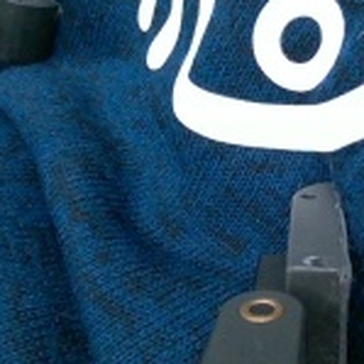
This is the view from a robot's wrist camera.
The distance separating the cloth seen at (262,113) and the spot at (277,203) is roughly 18 mm.
Relative to the cloth seen at (262,113), the spot at (20,182) is further back by 29 mm.
The estimated depth of the spot at (277,203) from the camera is 98 mm.
The picture puts the spot at (93,145) at a depth of 134 mm.
The spot at (67,357) appears at a camera distance of 98 mm.
The z-distance from the camera to the spot at (274,8) is 97 mm.
The range from the camera to the spot at (289,157) is 97 mm.
